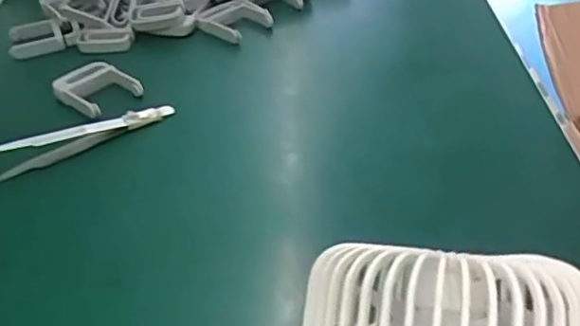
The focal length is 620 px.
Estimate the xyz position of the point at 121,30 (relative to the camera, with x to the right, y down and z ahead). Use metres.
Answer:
(-0.121, -0.095, 0.444)

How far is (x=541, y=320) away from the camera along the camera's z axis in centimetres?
14.7

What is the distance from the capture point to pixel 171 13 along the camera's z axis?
441 mm

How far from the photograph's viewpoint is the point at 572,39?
112.2 centimetres

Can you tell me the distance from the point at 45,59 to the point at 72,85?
7.8 cm

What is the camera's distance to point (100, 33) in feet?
1.444

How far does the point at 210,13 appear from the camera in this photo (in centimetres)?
45.4

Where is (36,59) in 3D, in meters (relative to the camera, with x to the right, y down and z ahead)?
(-0.183, -0.075, 0.445)

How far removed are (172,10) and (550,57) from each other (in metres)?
0.882

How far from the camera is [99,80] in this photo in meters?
0.391

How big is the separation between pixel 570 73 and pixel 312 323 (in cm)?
111.4

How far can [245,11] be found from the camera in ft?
1.515

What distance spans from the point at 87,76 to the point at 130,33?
0.212 feet

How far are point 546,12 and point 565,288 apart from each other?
41.91 inches

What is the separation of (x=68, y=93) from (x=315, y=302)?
264 mm

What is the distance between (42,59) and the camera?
17.57 inches

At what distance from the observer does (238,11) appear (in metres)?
0.460

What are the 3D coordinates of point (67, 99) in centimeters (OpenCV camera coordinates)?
(-13.7, -4.0, 38.2)
